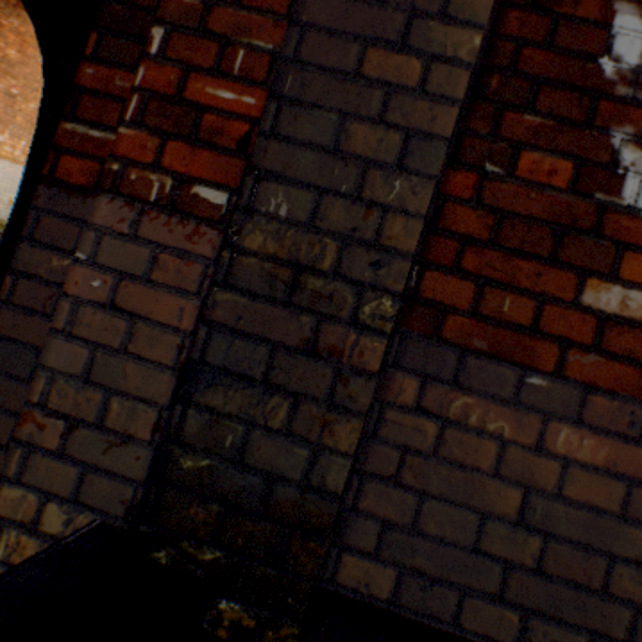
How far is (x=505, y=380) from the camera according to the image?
141 cm

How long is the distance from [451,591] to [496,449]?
35cm

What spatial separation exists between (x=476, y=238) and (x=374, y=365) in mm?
436

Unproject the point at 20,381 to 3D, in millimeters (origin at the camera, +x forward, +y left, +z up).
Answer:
(1750, 824, -157)

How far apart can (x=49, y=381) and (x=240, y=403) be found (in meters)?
0.53

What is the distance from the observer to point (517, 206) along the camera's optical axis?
4.59ft

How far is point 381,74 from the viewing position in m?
1.27

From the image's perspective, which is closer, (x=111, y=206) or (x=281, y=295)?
(x=281, y=295)

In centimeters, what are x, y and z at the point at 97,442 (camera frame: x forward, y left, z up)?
(153, 53, -29)

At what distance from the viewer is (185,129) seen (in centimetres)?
148

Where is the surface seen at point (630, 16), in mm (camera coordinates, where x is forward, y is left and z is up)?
(1333, -810, 795)

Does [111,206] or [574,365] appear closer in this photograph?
[574,365]

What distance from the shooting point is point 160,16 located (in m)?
1.50

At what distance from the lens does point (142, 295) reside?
1504 millimetres

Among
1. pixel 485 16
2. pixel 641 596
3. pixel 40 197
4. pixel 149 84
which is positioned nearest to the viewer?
pixel 485 16

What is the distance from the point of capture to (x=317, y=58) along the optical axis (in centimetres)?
131

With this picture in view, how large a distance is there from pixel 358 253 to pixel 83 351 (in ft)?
2.45

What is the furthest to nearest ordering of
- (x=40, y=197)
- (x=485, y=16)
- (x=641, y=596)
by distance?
(x=40, y=197) → (x=641, y=596) → (x=485, y=16)

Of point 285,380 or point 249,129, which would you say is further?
point 249,129

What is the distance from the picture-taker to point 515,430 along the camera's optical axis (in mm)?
1406

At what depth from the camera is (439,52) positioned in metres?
1.24

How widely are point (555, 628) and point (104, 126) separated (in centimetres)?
179

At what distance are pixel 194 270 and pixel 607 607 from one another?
50.5 inches
